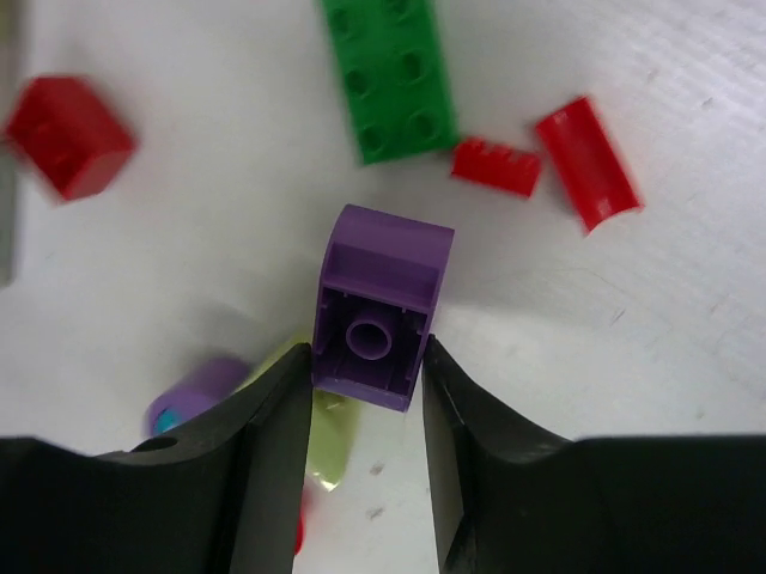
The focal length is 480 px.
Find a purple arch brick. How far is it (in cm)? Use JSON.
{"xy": [384, 266], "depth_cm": 12.4}
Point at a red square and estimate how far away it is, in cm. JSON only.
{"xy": [62, 126], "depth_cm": 16.1}
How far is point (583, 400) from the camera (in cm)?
16.6
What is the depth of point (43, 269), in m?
0.224
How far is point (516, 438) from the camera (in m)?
0.074
